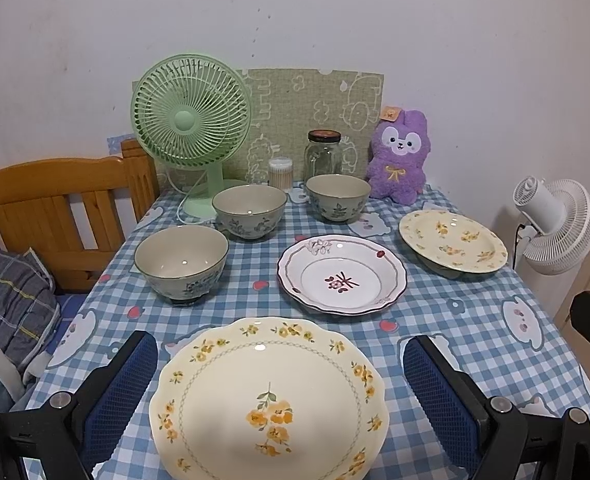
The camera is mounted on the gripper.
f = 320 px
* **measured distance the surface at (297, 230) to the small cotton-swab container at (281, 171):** 17.1 centimeters
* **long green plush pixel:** no long green plush visible
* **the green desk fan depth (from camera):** 47.6 centimeters
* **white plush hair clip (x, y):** not found
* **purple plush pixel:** (399, 164)
